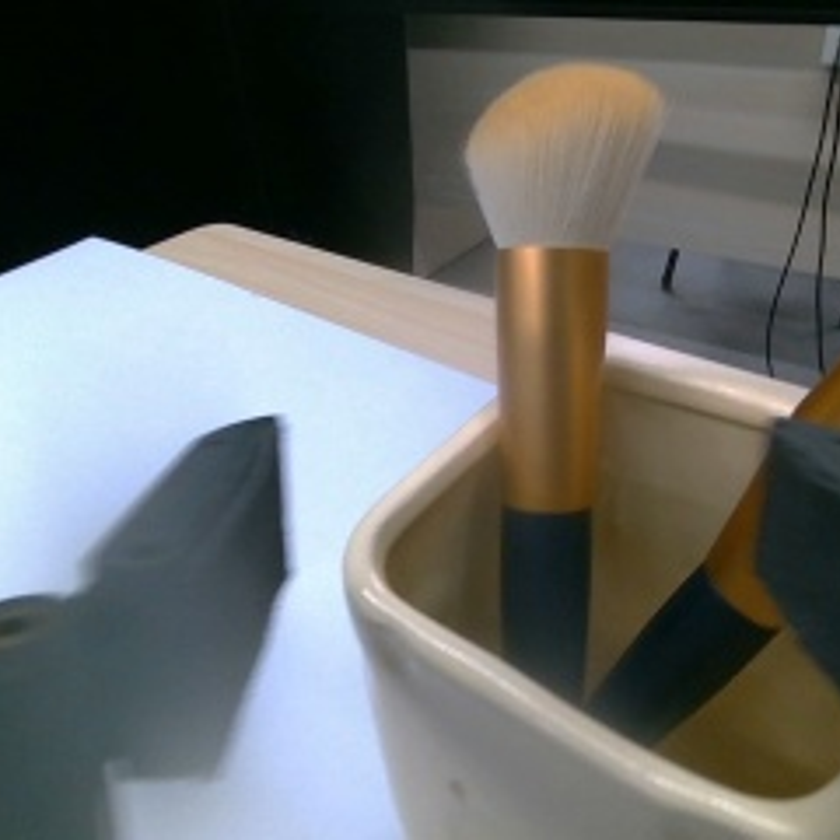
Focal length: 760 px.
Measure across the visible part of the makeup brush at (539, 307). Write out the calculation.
Actual span ≈ 9.3 cm
Endpoints: (500, 589), (573, 65)
Span in pixels = sqrt((573 - 500)^2 + (589 - 65)^2) = 529 px
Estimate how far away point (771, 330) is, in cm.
159.8
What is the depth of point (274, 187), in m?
1.479
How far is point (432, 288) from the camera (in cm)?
48.1
